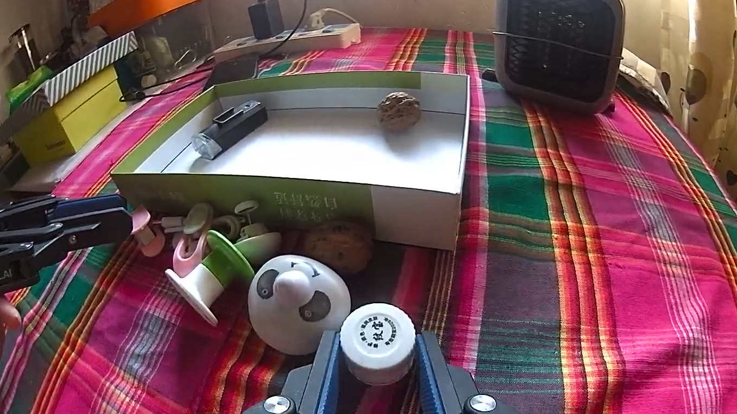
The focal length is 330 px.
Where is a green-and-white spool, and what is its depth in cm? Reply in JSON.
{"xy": [214, 272], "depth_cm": 13.6}
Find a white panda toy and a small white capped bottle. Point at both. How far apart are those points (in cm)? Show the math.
White panda toy: pixel (296, 305), depth ≈ 12.2 cm
Small white capped bottle: pixel (377, 326), depth ≈ 11.5 cm
Offset in the image plane ≈ 3.1 cm
Depth offset = 12.2 - 11.5 = 0.7 cm
Total distance = √(offset in the image plane² + depth offset²) = √(3.1² + 0.7²) = 3.2 cm
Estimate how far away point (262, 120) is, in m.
0.259
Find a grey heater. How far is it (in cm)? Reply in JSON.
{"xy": [559, 39], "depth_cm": 20.2}
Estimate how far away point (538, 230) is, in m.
0.161
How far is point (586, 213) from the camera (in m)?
0.166
